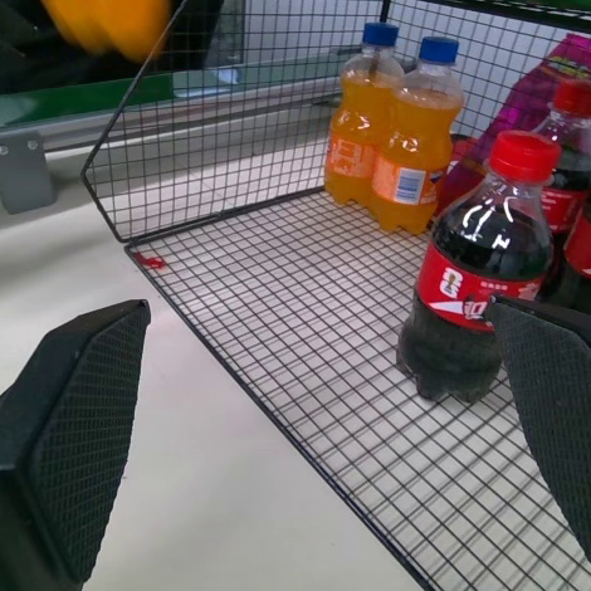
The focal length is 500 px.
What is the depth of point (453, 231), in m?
0.256
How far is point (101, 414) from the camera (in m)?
0.075
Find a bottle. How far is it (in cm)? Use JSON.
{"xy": [489, 248], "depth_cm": 24.7}
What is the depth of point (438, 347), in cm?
28.2
